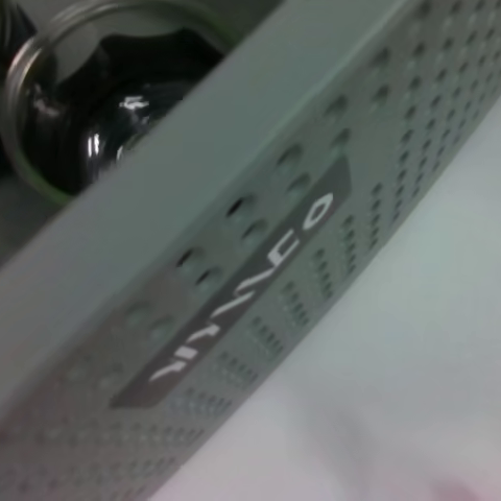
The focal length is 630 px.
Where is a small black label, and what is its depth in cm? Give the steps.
Position in the image: (194, 341)
Edge pixels: (131, 407), (349, 175)
Size in pixels = sqrt((349 - 131)^2 + (407 - 175)^2) = 318 px
Real size: about 5.7 cm
Distance = focal length * real size / size in pixels = 630 * 5.7 / 318 = 11.3 cm
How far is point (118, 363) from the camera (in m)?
0.094
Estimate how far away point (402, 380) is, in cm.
20.9
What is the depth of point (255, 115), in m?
0.068
